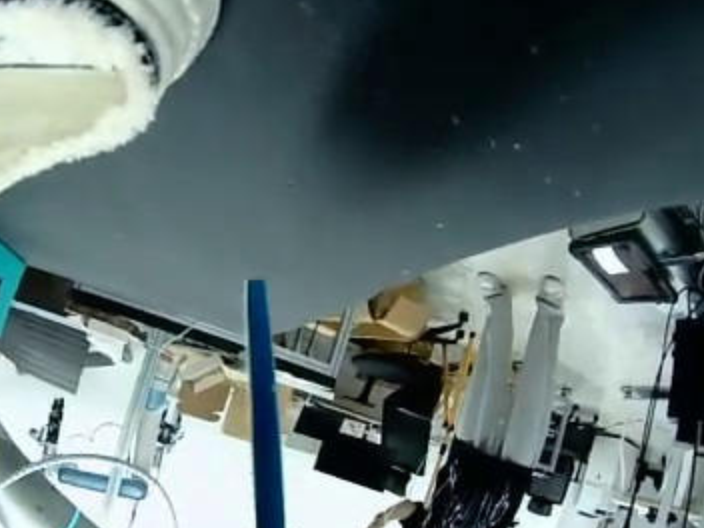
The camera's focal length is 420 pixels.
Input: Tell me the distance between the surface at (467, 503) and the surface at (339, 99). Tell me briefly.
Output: The straight-line distance between the surface at (467, 503) and the surface at (339, 99) is 170.0 cm.
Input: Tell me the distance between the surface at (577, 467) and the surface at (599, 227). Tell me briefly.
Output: The straight-line distance between the surface at (577, 467) and the surface at (599, 227) is 344.6 cm.
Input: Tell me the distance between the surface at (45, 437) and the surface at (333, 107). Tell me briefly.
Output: The straight-line distance between the surface at (45, 437) and the surface at (333, 107) is 194.9 cm.
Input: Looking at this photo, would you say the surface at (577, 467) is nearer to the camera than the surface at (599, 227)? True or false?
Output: False
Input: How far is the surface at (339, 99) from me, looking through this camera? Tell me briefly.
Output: Along the camera's viewing axis, the surface at (339, 99) is 14.2 cm out.
